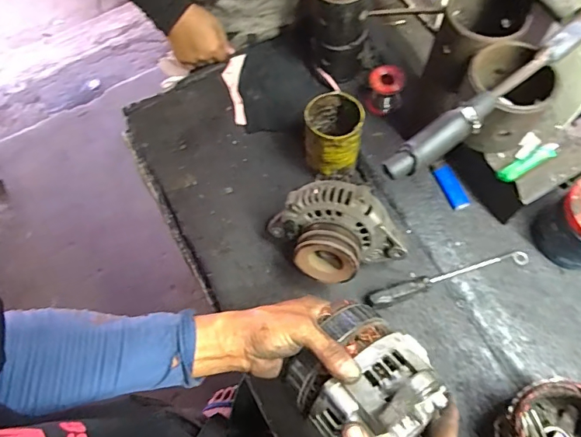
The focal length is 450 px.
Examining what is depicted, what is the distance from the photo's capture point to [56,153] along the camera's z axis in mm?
1788

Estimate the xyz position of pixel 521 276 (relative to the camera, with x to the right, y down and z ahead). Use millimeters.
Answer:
(314, 79, 603)

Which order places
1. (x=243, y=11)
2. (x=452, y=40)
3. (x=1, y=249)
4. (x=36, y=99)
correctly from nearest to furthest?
(x=452, y=40), (x=243, y=11), (x=1, y=249), (x=36, y=99)

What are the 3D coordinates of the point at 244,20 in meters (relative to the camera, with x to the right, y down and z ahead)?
(-0.075, -0.320, 0.728)

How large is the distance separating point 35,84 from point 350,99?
2284mm

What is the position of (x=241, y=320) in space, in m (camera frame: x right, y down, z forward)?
(-0.047, 0.097, 0.423)

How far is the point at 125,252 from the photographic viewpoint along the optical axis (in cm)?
163.6

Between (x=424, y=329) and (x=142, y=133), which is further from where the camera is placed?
(x=142, y=133)

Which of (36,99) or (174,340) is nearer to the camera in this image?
(174,340)

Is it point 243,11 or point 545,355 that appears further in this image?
point 243,11

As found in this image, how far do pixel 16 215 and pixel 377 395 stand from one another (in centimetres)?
174.0

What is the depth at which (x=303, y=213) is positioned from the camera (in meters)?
0.555

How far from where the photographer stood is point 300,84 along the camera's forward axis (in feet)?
2.457

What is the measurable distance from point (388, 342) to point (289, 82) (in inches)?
19.34

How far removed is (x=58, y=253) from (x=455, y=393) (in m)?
1.542

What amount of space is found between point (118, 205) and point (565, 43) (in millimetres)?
1584

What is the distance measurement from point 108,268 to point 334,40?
1275 mm

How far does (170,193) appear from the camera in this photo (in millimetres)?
695

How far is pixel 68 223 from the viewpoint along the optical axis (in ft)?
5.608

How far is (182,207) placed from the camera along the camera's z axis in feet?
2.230

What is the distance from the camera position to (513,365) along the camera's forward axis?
21.98 inches

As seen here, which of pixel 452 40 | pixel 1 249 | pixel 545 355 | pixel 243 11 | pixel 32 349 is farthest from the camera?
pixel 1 249

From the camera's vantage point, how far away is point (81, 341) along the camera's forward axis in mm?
392
